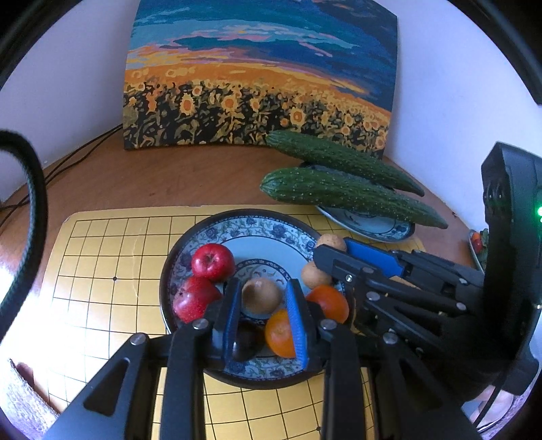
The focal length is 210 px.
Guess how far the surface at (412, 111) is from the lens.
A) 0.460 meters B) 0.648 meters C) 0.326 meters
C
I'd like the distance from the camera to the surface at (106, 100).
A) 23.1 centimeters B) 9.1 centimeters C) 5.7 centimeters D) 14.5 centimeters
A
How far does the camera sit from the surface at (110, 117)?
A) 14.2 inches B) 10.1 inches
B
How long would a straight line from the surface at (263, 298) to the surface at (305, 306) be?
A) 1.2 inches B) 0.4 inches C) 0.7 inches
A
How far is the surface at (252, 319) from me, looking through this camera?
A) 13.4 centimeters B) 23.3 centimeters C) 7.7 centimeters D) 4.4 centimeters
A
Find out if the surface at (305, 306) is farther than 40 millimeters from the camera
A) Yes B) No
A
